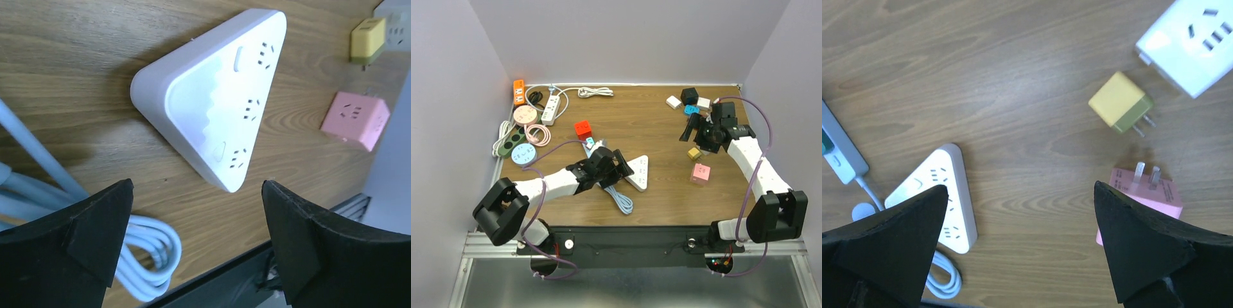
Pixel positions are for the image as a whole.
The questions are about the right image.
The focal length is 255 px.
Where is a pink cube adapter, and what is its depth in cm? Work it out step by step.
Location: (1143, 192)
Opposite edges: (1115, 168), (1181, 201)
Size in pixels = √((1181 − 1115)² + (201 − 168)²) = 74 px
True size ≈ 6.8 cm
Depth = focal length × true size ÷ size in pixels = 255 × 6.8 ÷ 74 = 23.4 cm
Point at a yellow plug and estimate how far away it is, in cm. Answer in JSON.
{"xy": [1120, 102], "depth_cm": 22.4}
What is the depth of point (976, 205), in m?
0.356
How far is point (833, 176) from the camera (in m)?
0.463
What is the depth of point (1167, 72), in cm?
17.5
